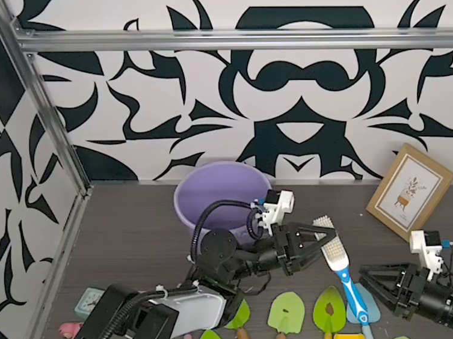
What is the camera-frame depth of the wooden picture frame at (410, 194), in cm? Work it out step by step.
Physical size ≈ 15.5 cm
Edge pixels: (383, 175), (438, 212)
Size in the image = √((438 − 383)² + (212 − 175)²) = 66 px
Focal length ≈ 460 px
Depth = focal length × physical size ÷ size in the image = 460 × 15.5 ÷ 66 = 108.0 cm
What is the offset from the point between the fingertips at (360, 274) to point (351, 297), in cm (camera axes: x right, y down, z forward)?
-1.5, 3.8, -0.7
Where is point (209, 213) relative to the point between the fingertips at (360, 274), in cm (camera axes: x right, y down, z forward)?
-24.1, -9.8, -5.4
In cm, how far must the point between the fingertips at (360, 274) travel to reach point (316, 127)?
51.0
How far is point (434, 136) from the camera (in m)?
1.169
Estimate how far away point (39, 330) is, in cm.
101.0
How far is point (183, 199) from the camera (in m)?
0.957
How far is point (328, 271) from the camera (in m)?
0.761
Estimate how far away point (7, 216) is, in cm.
94.9
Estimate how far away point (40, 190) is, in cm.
106.7
